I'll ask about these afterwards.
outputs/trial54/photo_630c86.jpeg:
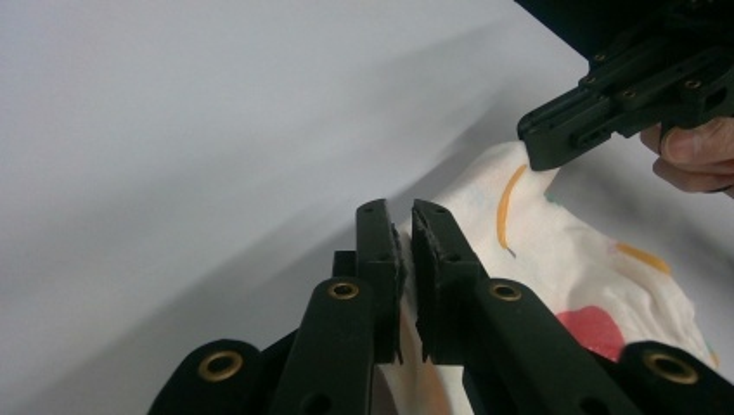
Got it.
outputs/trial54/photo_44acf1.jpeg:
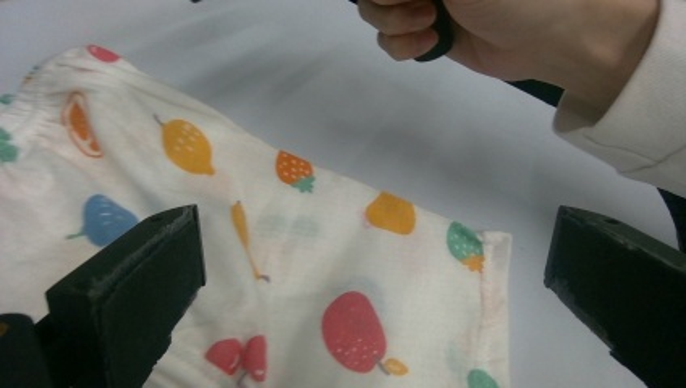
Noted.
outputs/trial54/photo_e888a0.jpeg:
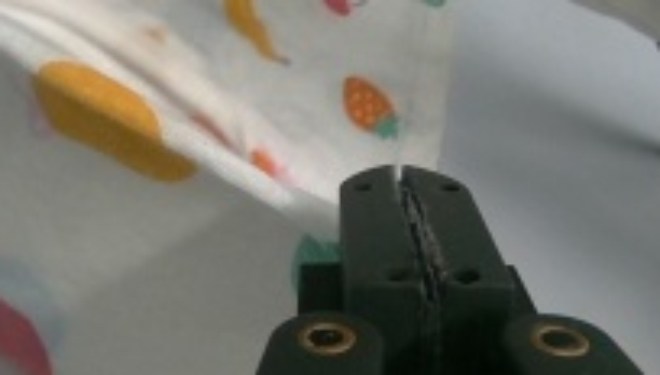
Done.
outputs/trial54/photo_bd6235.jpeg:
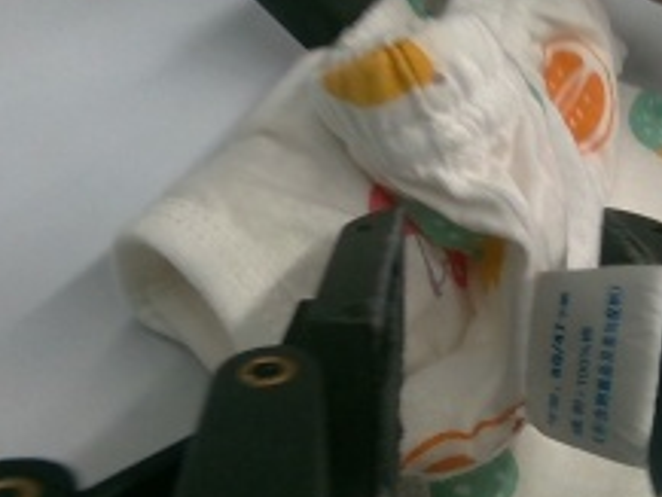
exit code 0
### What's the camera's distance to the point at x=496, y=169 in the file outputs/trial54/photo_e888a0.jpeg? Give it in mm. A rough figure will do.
286 millimeters or so.

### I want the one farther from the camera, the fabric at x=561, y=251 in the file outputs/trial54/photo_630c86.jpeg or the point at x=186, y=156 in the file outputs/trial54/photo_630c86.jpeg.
I think the fabric at x=561, y=251 in the file outputs/trial54/photo_630c86.jpeg.

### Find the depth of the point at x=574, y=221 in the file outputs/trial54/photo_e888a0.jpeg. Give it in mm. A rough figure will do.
Close to 289 millimeters.

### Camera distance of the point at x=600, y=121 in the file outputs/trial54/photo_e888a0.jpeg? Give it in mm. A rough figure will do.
336 millimeters, roughly.

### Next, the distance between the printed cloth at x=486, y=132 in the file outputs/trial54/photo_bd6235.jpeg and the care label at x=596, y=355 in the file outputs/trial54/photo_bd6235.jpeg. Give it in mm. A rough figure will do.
I get 34 millimeters.

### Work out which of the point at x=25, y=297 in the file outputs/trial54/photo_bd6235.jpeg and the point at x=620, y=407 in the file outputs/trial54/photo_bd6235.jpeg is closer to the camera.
It's the point at x=620, y=407 in the file outputs/trial54/photo_bd6235.jpeg.

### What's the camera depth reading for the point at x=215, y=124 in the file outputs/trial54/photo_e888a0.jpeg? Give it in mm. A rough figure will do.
It's roughly 227 millimeters from the lens.

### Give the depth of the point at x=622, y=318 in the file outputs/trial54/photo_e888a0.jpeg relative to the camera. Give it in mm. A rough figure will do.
Maybe 271 millimeters.

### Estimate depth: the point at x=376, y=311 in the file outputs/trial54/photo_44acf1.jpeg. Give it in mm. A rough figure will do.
About 173 millimeters from the camera.

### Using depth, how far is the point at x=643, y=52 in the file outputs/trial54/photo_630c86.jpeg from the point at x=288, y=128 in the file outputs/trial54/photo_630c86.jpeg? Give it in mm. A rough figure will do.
Around 184 millimeters, point to point.

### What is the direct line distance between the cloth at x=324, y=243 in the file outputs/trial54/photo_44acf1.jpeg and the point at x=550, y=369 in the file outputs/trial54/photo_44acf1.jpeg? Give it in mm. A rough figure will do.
About 135 millimeters.

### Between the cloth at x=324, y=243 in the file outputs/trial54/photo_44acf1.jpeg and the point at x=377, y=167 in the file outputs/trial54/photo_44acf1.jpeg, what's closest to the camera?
Looks like the cloth at x=324, y=243 in the file outputs/trial54/photo_44acf1.jpeg.

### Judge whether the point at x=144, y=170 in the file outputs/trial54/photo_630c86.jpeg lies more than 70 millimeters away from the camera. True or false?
true

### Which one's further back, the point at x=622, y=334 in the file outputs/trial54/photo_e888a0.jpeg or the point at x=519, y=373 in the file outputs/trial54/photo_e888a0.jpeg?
I'd go with the point at x=622, y=334 in the file outputs/trial54/photo_e888a0.jpeg.

